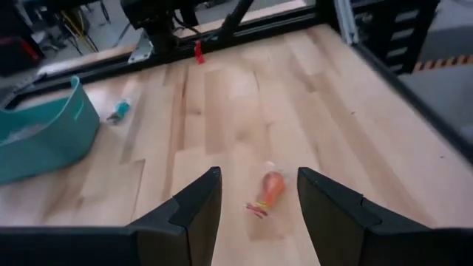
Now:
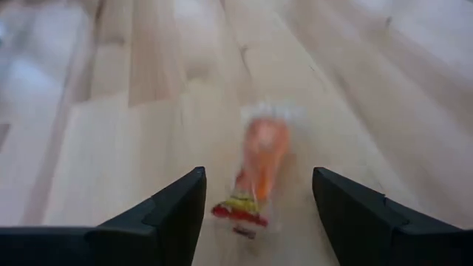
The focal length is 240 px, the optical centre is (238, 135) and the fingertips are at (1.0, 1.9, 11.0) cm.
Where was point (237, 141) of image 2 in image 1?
[259, 181]
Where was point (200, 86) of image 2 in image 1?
[242, 146]
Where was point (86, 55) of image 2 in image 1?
[179, 120]
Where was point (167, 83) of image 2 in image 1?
[225, 143]
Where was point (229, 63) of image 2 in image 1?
[259, 133]
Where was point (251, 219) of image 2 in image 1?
[261, 211]
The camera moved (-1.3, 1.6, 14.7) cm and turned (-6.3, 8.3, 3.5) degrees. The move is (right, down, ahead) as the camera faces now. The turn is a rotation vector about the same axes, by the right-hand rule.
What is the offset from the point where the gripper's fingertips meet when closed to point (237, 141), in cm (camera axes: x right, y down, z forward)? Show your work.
Same point in image 1: (259, 181)
Lens distortion: small, but the shift is too small to rely on once the turn is undone
Depth by eye ≈ 13.5 cm
Right of the camera = (x - centre x) * depth / focal length = (237 - 238) * 13.5 / 240 = -0.1 cm
Down from the camera = (y - centre y) * depth / focal length = (141 - 135) * 13.5 / 240 = 0.3 cm
From the fingertips = (right, down, depth) - fingertips = (-0.1, 0.3, 13.5) - (1.0, 1.9, 11.0) = (-1.1, -1.6, 2.5) cm
Is that point where the fingertips would close? no
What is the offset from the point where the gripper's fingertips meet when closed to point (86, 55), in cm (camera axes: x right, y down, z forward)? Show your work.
Same point in image 1: (179, 120)
Lens distortion: small
With the camera's turn undone = (179, 120) rotated by (6.3, -8.3, -3.5) degrees = (138, 97)
Disparity in x = 138 - 86 = 52 px
Pixels from centre = 138 - 238 = -100 px
Depth = (focal length * move right - pixels from centre * move ahead) / disparity = (240 * (-1.3) - (-100) * 14.7) / 52 = (-312 - (-1470)) / 52 = 1158 / 52 = 22.3 cm
Right of the camera ≈ -14.3 cm
Down from the camera ≈ -7.5 cm
From the fingertips = (right, down, depth) - fingertips = (-14.3, -7.5, 22.3) - (1.0, 1.9, 11.0) = (-15.3, -9.4, 11.3) cm
Is that point where the fingertips would close? no
